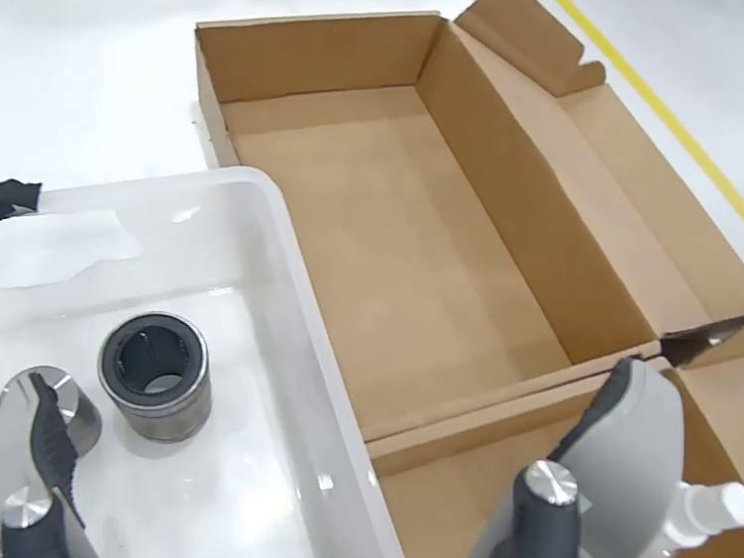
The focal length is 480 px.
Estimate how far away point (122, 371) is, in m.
0.23
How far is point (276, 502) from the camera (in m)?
0.27
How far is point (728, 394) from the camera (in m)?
0.28
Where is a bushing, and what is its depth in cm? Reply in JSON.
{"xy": [158, 375], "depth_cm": 26.8}
